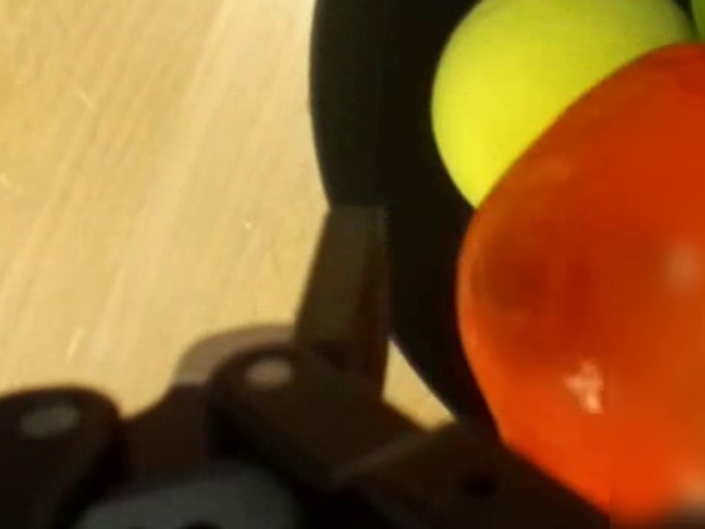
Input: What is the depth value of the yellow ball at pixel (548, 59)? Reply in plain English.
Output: The camera depth at the yellow ball at pixel (548, 59) is 22.4 cm.
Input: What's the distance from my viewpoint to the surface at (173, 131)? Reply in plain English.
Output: The depth of the surface at (173, 131) is 35.8 cm.
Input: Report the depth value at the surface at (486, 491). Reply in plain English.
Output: Measured from the camera, the surface at (486, 491) is 8.8 cm away.
